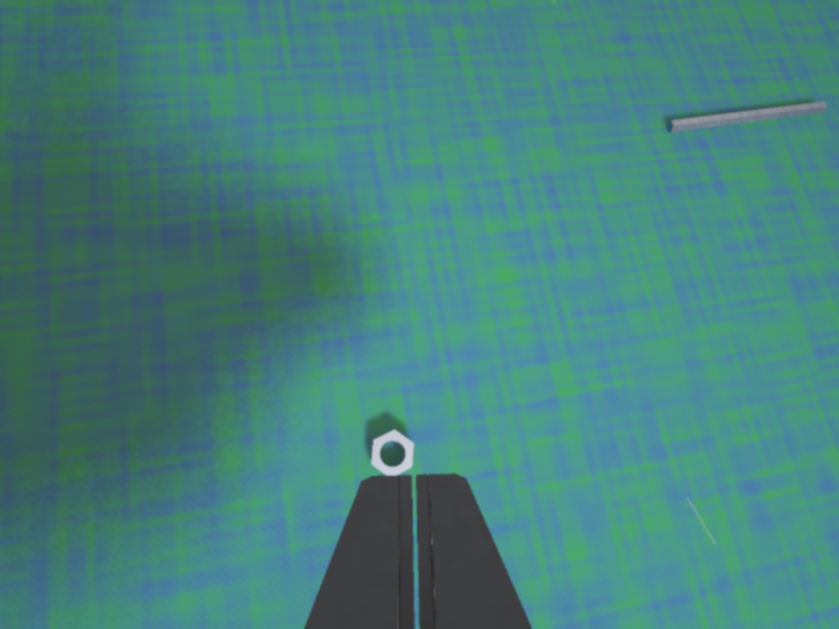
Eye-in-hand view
How much further along its pointing direction must the tool tip go to reach the level of the nut (m)? Use a full sentence. The gripper's remaining advance to be level with the nut is 0.045 m.
How far do the fingertips need to slide left or right to match up with the nut (m)? Use a full sentence. The side offset from the fingertips to the nut works out to 0.002 m left.
What distance along the pointing axis separates the jaws from the driver bit (m)? Use a full sentence. In the gripper's forward direction, the gap from the tips to the driver bit measures 0.164 m.
How deep is pixel <438, 414> relative to the fingertips, in the gripper's pointing direction (m)? Use a full sentence. Moving straight along its axis, the tool tip reaches the level of pixel <438, 414> after 0.061 m.
right of the claw: the driver bit? Yes
